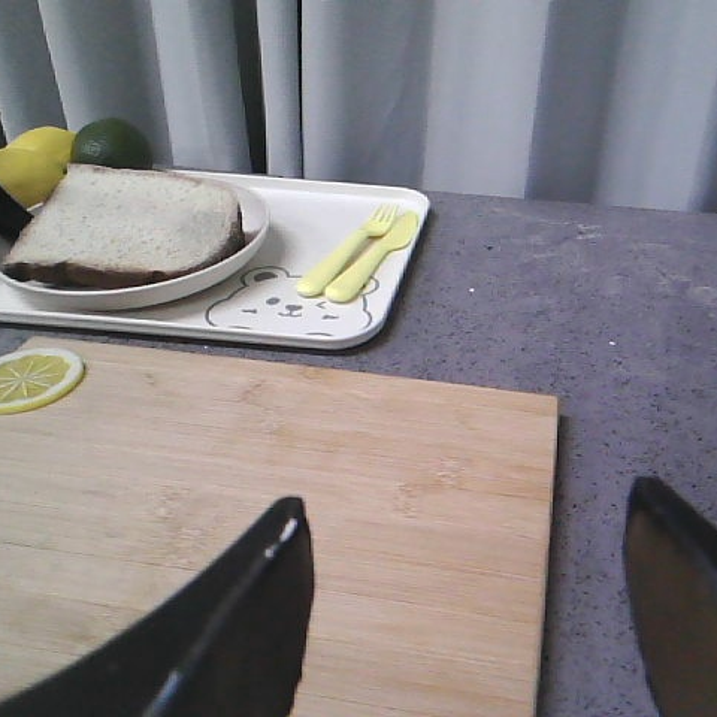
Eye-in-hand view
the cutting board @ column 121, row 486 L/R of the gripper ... Left
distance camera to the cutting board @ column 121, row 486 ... 353 millimetres
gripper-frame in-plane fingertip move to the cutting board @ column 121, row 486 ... 166 millimetres to the left, 118 millimetres down
